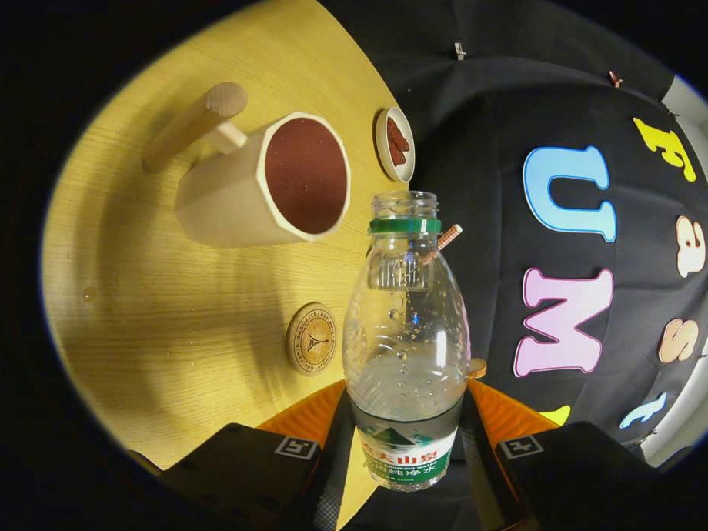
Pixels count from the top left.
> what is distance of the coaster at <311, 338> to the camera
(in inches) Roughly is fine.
Estimated at 11 in.
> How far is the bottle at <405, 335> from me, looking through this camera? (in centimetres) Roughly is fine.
Maybe 9 cm.
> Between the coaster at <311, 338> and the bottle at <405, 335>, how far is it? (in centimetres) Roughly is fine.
roughly 21 cm
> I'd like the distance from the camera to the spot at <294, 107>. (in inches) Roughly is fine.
Estimated at 11 in.
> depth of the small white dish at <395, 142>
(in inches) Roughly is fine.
Maybe 21 in.
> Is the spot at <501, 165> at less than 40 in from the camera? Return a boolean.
True
